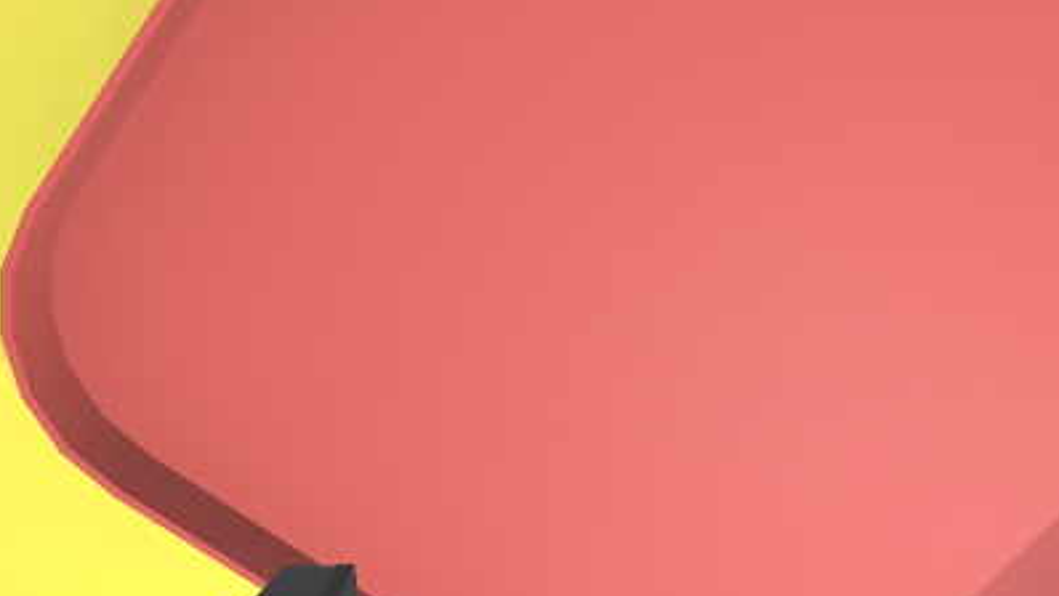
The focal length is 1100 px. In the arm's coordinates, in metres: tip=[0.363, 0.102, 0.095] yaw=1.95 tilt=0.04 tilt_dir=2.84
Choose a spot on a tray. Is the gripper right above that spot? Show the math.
Tray: at (749, 248)
Going straight down, the gripper lands at: (727, 303)
Error right in the image ≈ 0.005 m
Error up in the image ≈ 0.012 m
Image right, in the arm's axes = (cos(yaw), sin(yaw)) = (cos(1.95), sin(1.95)) = (-0.370, 0.929)
Image up, in the arm's axes = (-sin(yaw), cos(yaw)) = (-0.929, -0.370)
Move = error right · image right + error up · image up = 0.005 · (-0.370, 0.929) + 0.012 · (-0.929, -0.370) = (-0.013, 0.000) m
New position = tip + move = (0.363, 0.102) + (-0.013, 0.000) = (0.350, 0.102) m
Length of the move = √((-0.013)² + 0.000²) = 0.013 m
Lined up (within 0.02 m)? 0.013 < 0.02, so yes
